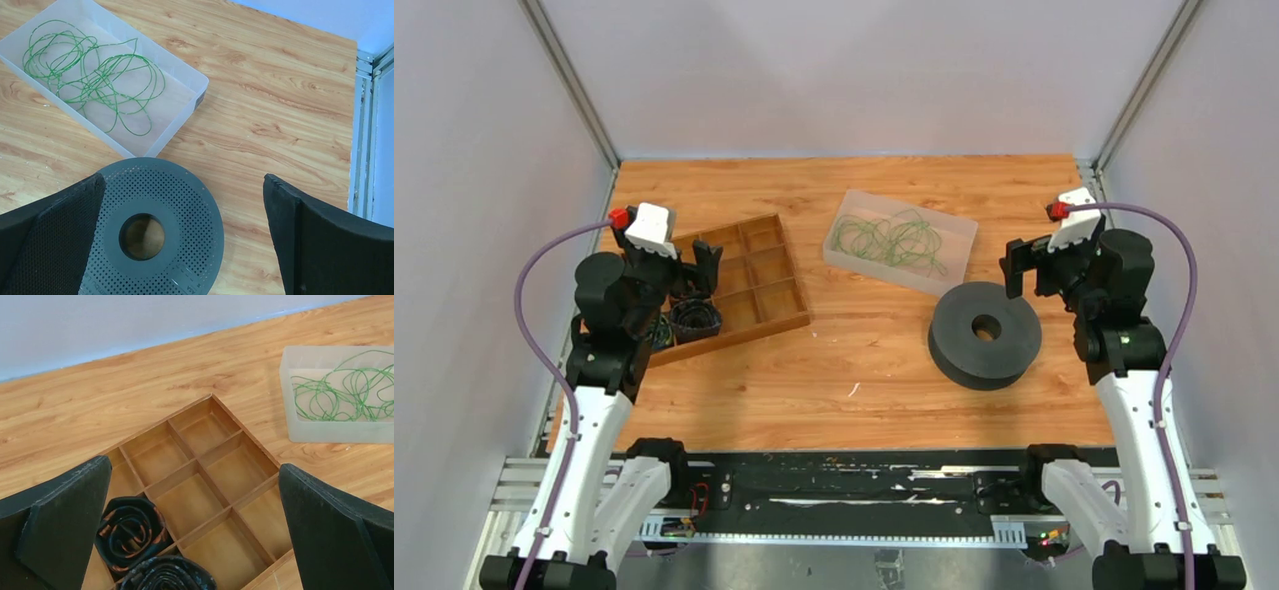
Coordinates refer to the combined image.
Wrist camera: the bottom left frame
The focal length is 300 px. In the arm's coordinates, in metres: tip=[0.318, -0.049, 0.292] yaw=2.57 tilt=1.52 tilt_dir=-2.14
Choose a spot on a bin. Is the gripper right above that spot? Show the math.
Bin: pixel (371, 432)
Where the gripper would land: (211, 577)
Offset right in the picture: about 0.249 m
Offset up in the picture: about 0.196 m
Picture right, in the arm's axes = (cos(yaw), sin(yaw)) = (cos(2.57), sin(2.57)) = (-0.841, 0.541)
Picture up, in the arm's axes = (-sin(yaw), cos(yaw)) = (-0.541, -0.841)
Move = offset right * picture right + offset up * picture up = 0.249 * (-0.841, 0.541) + 0.196 * (-0.541, -0.841) = (-0.315, -0.030) m
New position = tip + move = (0.318, -0.049) + (-0.315, -0.030) = (0.003, -0.079) m
Distance to move = sqrt((-0.315)^2 + (-0.030)^2) = 0.316 m
Lined up (within 0.02 m)? 0.316 >= 0.02, so no
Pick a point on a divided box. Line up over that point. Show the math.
Divided box: pixel (200, 467)
Where the gripper would land: (211, 577)
Offset right in the picture: about -0.012 m
Offset up in the picture: about 0.142 m
Picture right, in the arm's axes = (cos(yaw), sin(yaw)) = (cos(2.57), sin(2.57)) = (-0.841, 0.541)
Picture up, in the arm's axes = (-sin(yaw), cos(yaw)) = (-0.541, -0.841)
Move = offset right * picture right + offset up * picture up = -0.012 * (-0.841, 0.541) + 0.142 * (-0.541, -0.841) = (-0.067, -0.126) m
New position = tip + move = (0.318, -0.049) + (-0.067, -0.126) = (0.251, -0.175) m
Distance to move = sqrt((-0.067)^2 + (-0.126)^2) = 0.143 m
Lined up to begin with (within 0.02 m)? 0.143 >= 0.02, so no
